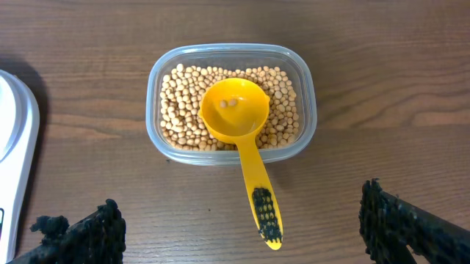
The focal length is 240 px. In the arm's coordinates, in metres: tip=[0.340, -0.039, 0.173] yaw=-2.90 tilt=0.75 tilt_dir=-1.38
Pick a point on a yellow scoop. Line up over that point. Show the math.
Yellow scoop: at (235, 110)
Going straight down, the gripper lands at: (226, 211)
Offset right in the image: about 0.008 m
Offset up in the image: about 0.103 m
Image right, in the arm's axes = (cos(yaw), sin(yaw)) = (cos(-2.90), sin(-2.90)) = (-0.971, -0.239)
Image up, in the arm's axes = (-sin(yaw), cos(yaw)) = (0.239, -0.971)
Move = offset right * image right + offset up * image up = 0.008 * (-0.971, -0.239) + 0.103 * (0.239, -0.971) = (0.017, -0.102) m
Goal = tip + move = (0.340, -0.039) + (0.017, -0.102) = (0.357, -0.141) m
Length of the move = sqrt(0.017^2 + (-0.102)^2) = 0.103 m
Lined up already (within 0.02 m)? 0.103 >= 0.02, so no
